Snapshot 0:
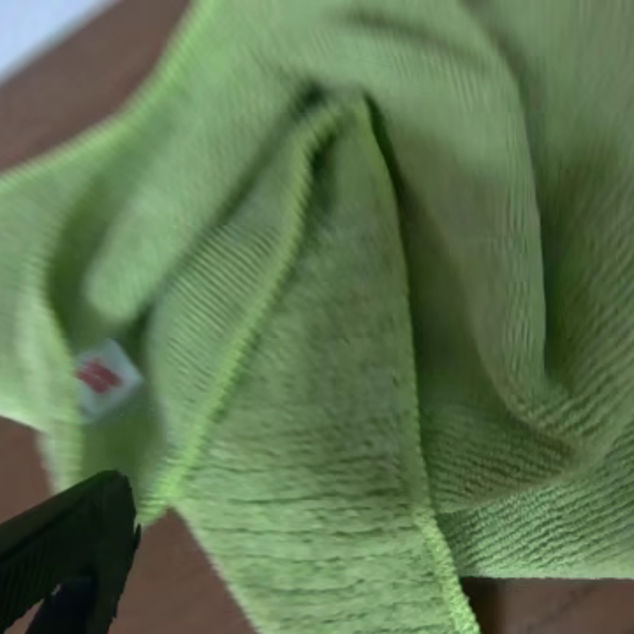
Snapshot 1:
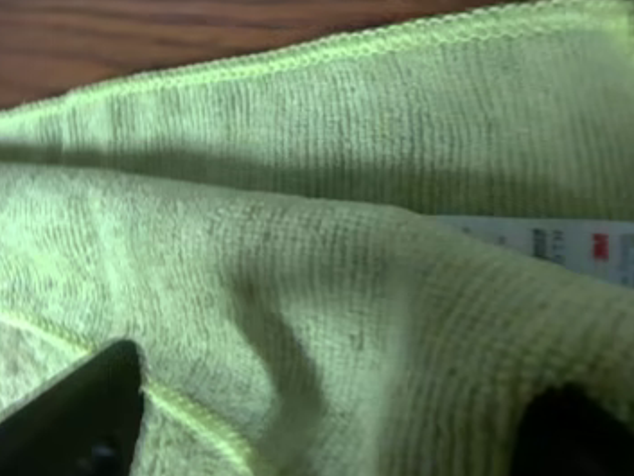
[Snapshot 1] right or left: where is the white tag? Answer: right
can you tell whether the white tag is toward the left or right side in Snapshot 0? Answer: left
